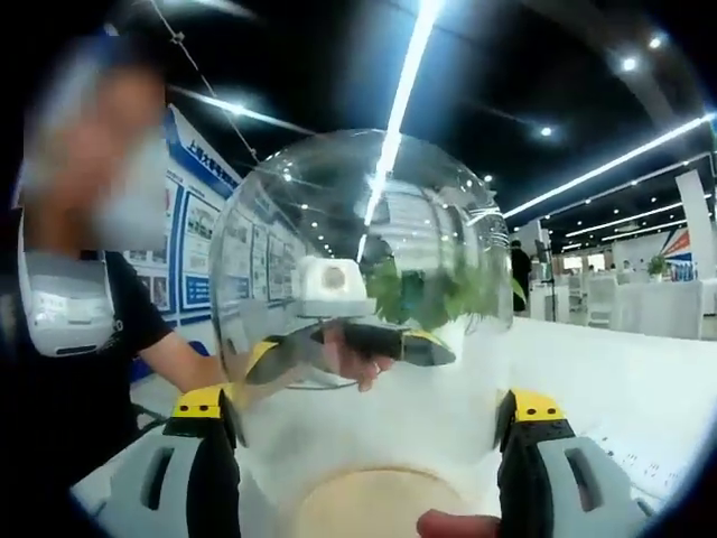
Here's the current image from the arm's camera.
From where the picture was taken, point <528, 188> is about 319 cm away.
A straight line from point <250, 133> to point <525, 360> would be 326 cm long.
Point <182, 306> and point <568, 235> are 653 cm apart.
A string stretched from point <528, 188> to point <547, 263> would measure 132 cm.
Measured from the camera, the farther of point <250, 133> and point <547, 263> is point <547, 263>.
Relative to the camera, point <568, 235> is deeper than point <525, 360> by 330 cm.
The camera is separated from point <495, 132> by 224 cm.
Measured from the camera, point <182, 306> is 159 cm away.
